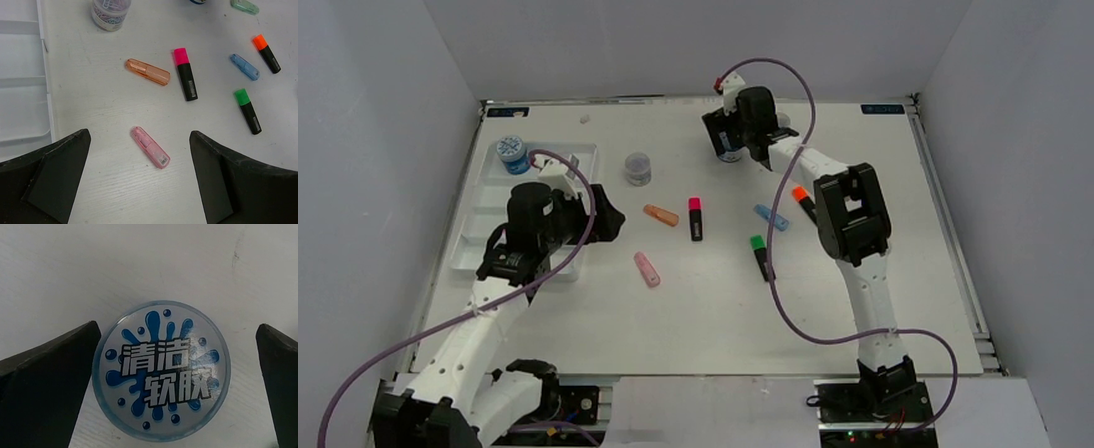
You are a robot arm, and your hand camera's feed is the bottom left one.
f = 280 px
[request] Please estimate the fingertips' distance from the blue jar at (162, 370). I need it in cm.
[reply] 2.9 centimetres
